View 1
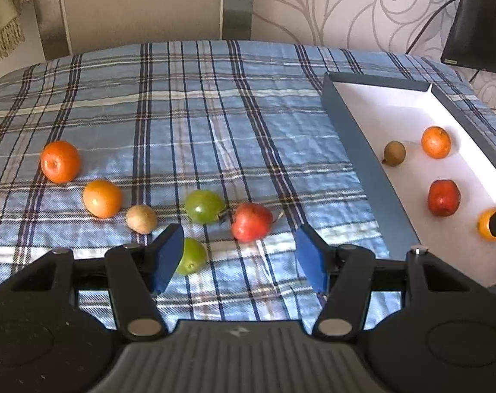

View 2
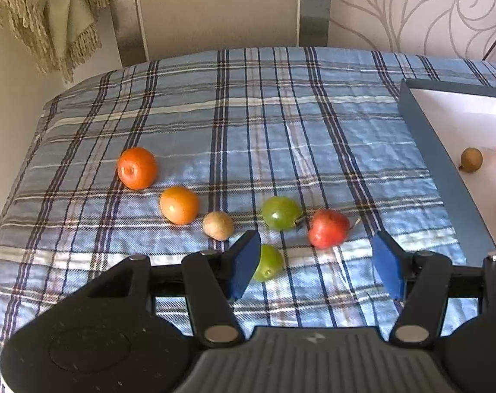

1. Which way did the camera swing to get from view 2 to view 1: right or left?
right
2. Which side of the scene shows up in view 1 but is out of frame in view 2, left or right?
right
